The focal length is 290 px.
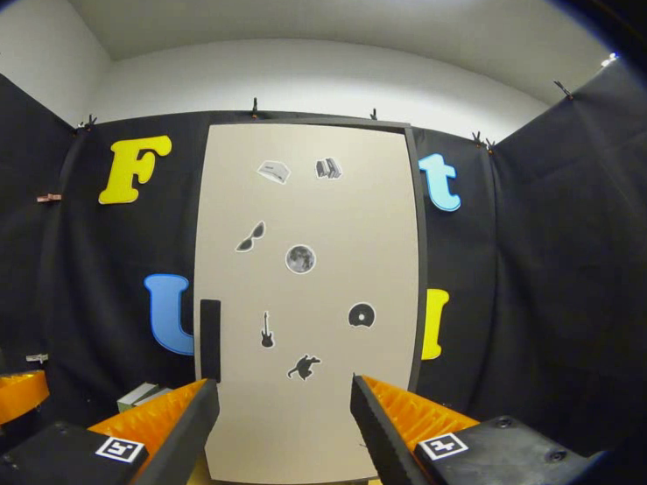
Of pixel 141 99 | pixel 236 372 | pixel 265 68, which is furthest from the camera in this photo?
pixel 265 68

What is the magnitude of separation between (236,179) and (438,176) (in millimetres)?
936

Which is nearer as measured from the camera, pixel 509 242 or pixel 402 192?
pixel 402 192

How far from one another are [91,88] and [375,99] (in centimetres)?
142.9

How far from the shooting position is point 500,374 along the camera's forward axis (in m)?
0.928

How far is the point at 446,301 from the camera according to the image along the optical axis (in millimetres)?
1051

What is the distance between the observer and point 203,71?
106.2 centimetres

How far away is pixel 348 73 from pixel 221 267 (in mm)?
1360

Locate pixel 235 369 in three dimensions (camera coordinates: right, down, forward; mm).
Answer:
(-139, 241, 407)

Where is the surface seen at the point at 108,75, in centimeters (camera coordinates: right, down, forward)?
(-103.3, -100.9, 86.8)

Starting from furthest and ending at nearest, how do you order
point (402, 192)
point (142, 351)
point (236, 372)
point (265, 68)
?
point (265, 68)
point (142, 351)
point (402, 192)
point (236, 372)

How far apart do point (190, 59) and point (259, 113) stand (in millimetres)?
615

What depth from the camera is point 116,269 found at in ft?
2.632

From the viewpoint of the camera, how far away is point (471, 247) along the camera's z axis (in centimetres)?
110.8

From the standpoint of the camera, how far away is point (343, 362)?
42.2cm

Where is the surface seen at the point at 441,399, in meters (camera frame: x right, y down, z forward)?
(0.559, 0.767, 0.991)

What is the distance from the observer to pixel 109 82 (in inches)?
34.30

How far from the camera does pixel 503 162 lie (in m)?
1.100

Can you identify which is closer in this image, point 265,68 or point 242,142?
point 242,142

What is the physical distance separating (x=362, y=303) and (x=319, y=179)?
245 millimetres

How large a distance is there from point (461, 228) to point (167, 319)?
3.993 ft

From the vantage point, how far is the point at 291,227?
0.457 m

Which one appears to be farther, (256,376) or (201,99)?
(201,99)
